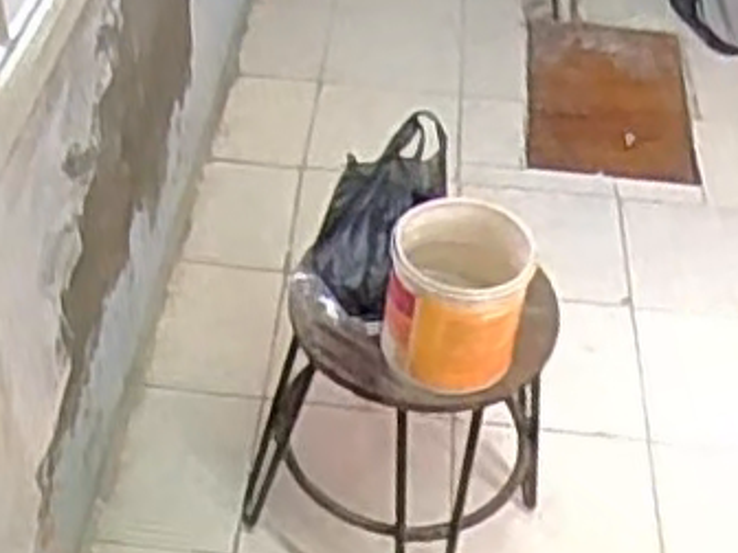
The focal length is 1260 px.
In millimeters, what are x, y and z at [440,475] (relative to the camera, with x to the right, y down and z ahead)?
(106, 300, 1930)

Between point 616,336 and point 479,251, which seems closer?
point 479,251

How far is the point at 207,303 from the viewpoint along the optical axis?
7.338 feet

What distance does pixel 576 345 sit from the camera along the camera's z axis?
2128 millimetres

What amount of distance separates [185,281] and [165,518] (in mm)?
530

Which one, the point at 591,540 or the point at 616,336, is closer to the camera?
the point at 591,540

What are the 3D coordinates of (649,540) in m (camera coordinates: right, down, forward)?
(0.405, 0.385, 1.890)

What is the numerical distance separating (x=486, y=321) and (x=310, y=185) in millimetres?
1234

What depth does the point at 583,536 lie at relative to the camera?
73.21 inches

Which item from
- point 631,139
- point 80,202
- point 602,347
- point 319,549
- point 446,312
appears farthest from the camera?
point 631,139

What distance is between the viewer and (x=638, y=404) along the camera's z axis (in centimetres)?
208.2

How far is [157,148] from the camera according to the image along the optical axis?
1943 mm

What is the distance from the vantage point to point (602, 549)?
72.95 inches

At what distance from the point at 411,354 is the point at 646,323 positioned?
939 mm

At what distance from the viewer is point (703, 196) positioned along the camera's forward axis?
101.98 inches

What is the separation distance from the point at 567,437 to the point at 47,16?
1.03m

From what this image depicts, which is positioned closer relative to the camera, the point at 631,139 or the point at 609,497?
the point at 609,497

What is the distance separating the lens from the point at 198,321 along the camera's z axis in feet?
7.21

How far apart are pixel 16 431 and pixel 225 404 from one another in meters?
0.64

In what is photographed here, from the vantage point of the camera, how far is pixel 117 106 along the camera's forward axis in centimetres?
175.0

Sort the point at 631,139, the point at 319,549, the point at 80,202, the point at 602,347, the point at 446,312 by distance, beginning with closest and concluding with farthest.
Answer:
the point at 446,312, the point at 80,202, the point at 319,549, the point at 602,347, the point at 631,139

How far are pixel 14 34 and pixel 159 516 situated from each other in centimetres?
78.6

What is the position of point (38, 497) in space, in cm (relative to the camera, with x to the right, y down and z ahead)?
(-41.3, 27.6, 155.2)
